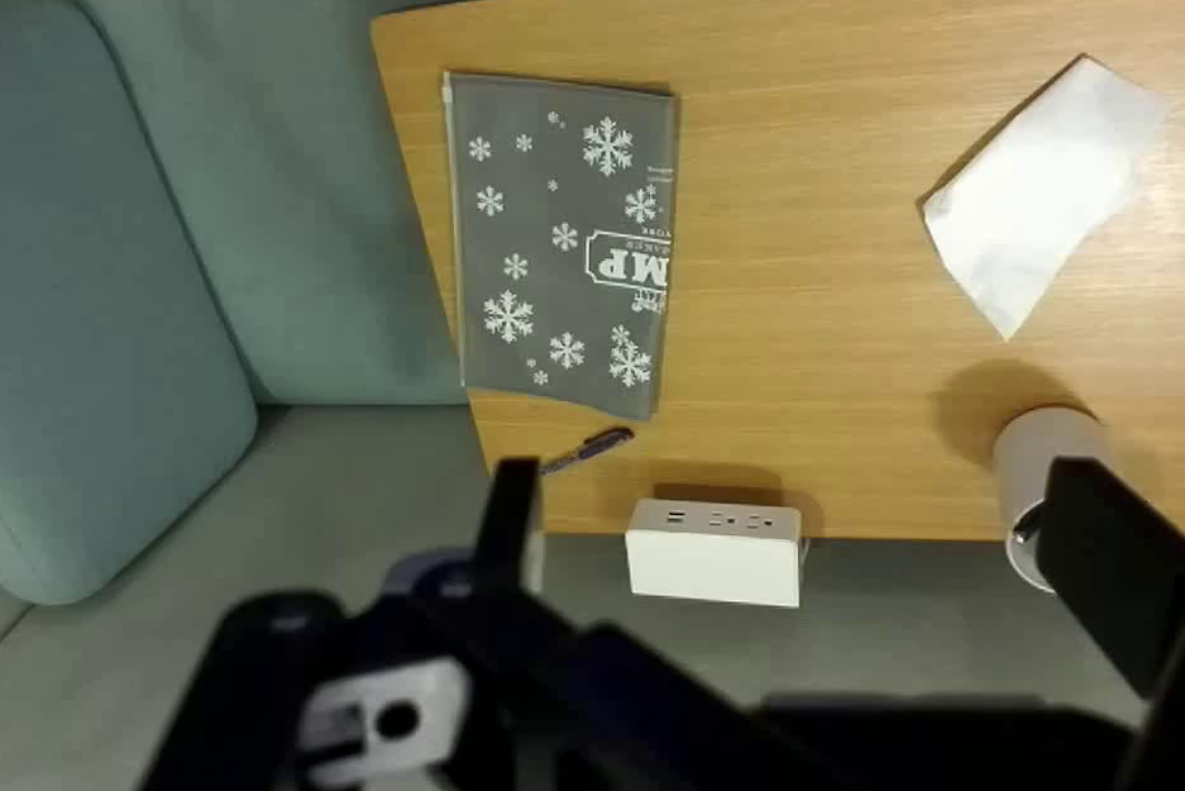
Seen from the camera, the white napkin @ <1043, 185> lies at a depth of 63.6 centimetres.
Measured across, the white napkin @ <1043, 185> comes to 9.7 centimetres.
